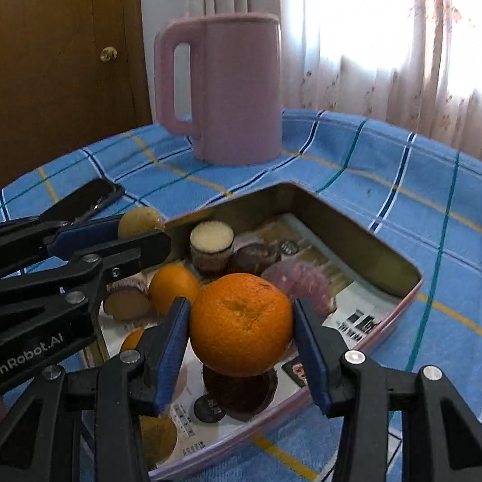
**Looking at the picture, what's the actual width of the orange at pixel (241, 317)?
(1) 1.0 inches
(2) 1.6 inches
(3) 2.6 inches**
(2) 1.6 inches

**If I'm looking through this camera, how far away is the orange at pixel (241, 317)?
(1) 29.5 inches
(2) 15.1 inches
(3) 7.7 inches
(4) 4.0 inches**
(4) 4.0 inches

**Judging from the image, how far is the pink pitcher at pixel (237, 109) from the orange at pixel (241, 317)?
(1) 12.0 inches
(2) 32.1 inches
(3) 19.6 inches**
(1) 12.0 inches

